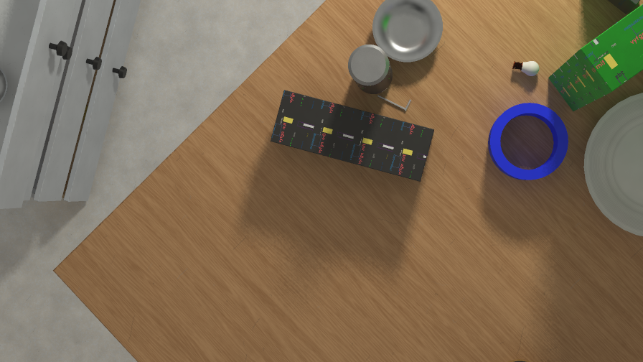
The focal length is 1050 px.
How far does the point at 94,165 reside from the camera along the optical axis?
2.379 metres

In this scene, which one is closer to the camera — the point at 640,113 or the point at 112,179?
the point at 640,113

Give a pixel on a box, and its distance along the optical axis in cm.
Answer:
[352, 135], 140.7 cm

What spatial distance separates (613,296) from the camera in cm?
143.8

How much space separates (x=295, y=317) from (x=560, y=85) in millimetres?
487

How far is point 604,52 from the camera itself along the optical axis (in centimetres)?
113.9

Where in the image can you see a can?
[370, 69]

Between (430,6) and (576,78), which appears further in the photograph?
(430,6)

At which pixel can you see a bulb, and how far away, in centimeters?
(527,67), 143.3 centimeters

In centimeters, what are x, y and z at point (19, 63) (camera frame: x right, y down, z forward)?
(-56.3, -21.8, 194.9)

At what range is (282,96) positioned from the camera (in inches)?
55.79

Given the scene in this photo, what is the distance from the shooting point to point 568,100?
1421 millimetres

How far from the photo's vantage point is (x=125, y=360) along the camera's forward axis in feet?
7.903

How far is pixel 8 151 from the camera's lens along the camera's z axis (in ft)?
5.970

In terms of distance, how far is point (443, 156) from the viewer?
146.2 centimetres

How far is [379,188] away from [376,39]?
20.8cm

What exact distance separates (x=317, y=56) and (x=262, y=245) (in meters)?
0.279

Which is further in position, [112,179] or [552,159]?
[112,179]

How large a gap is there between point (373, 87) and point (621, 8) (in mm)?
362

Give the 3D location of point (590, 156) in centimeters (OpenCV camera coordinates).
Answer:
(36.7, -3.3, 142.6)
